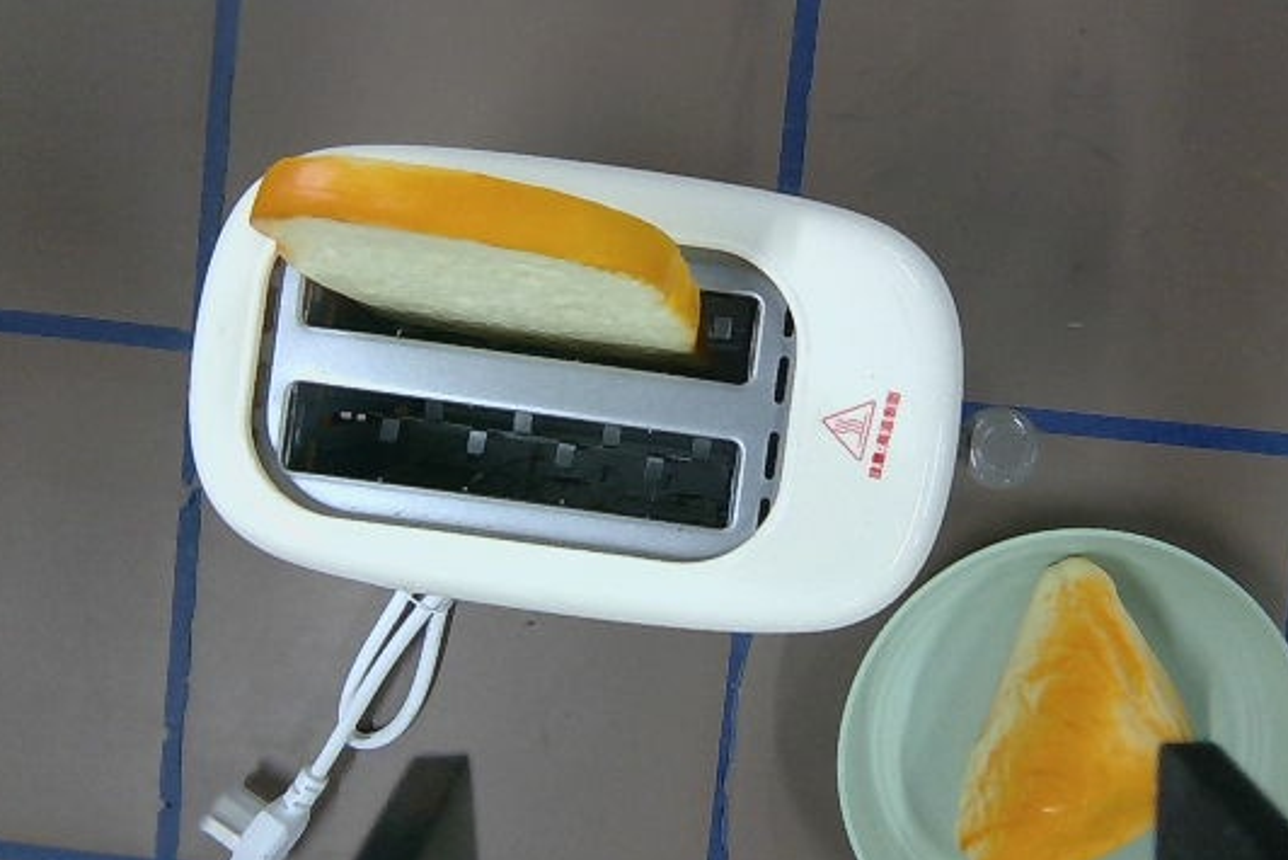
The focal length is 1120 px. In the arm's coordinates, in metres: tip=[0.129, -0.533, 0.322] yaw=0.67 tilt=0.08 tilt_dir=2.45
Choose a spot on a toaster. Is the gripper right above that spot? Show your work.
Toaster: at (749, 485)
Spot straight below the gripper: (780, 567)
Gap right in the picture ~ -0.008 m
Gap up in the picture ~ 0.023 m
Picture right, in the arm's axes = (cos(yaw), sin(yaw)) = (cos(0.67), sin(0.67)) = (0.784, 0.621)
Picture up, in the arm's axes = (-sin(yaw), cos(yaw)) = (-0.621, 0.784)
Move = gap right * picture right + gap up * picture up = -0.008 * (0.784, 0.621) + 0.023 * (-0.621, 0.784) = (-0.021, 0.013) m
Target = tip + move = (0.129, -0.533) + (-0.021, 0.013) = (0.108, -0.520) m
Distance to move = sqrt((-0.021)**2 + 0.013**2) = 0.025 m
Lined up (within 0.02 m)? 0.025 >= 0.02, so no
